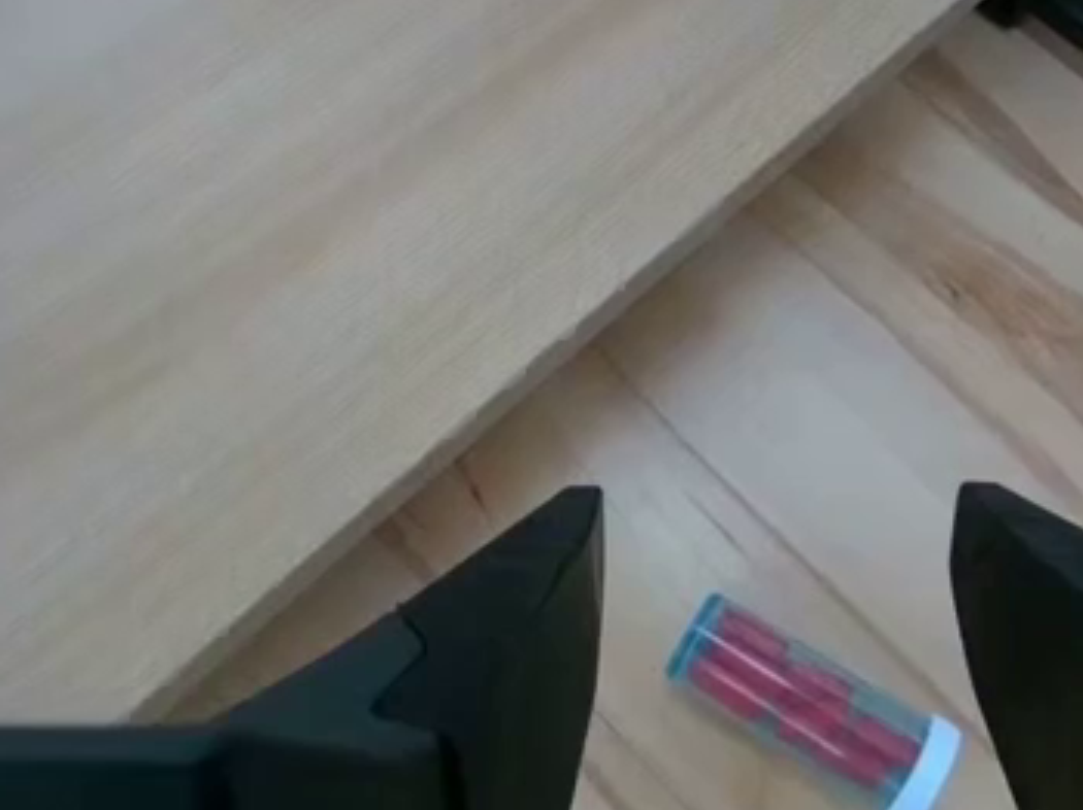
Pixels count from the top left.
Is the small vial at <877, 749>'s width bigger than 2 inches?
no
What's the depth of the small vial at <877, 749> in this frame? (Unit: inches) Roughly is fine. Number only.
9
